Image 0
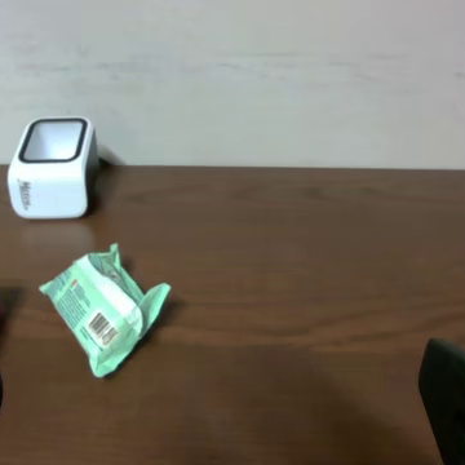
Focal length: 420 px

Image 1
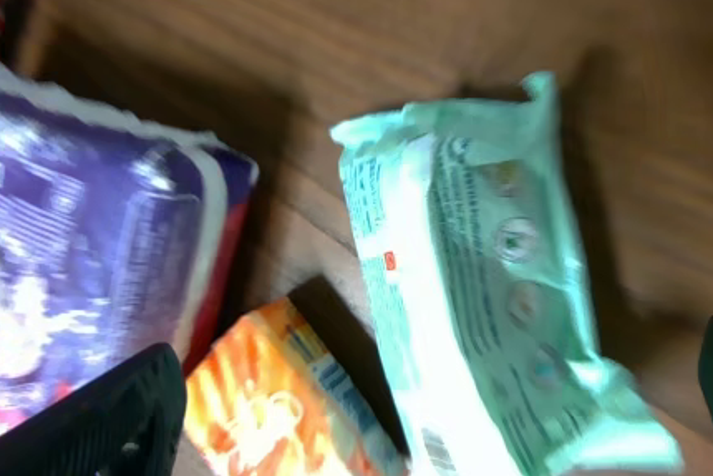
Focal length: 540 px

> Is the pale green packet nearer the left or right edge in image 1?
right
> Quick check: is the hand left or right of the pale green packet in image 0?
right
